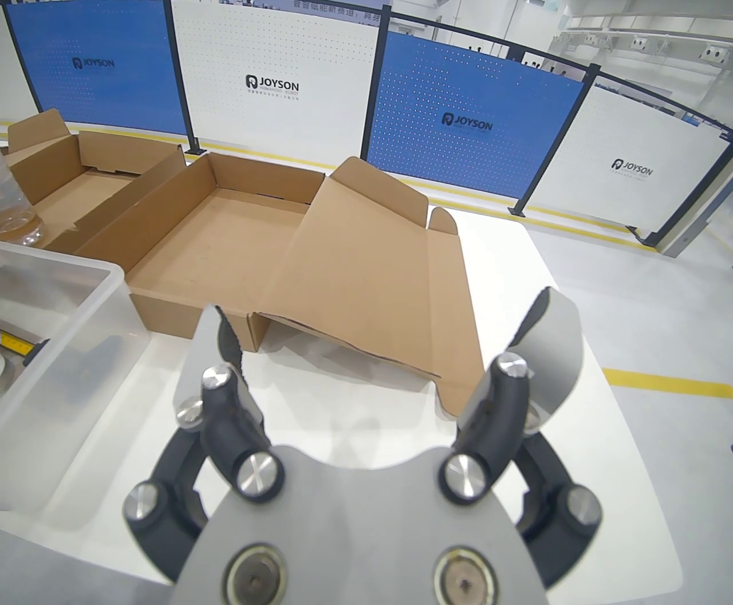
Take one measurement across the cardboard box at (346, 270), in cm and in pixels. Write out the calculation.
True size: about 48.1 cm
Edge pixels: (128, 209), (471, 305)
Apparent size = sqrt((471 - 128)^2 + (305 - 209)^2) = 356 px
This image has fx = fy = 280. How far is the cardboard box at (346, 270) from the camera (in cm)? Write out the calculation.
Distance = focal length * true size / apparent size = 280 * 48.1 / 356 = 37.8 cm
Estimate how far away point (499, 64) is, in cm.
179.0
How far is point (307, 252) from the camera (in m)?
0.332
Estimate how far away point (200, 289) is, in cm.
34.6
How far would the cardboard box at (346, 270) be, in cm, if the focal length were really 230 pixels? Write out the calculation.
Distance = focal length * true size / apparent size = 230 * 48.1 / 356 = 31.1 cm
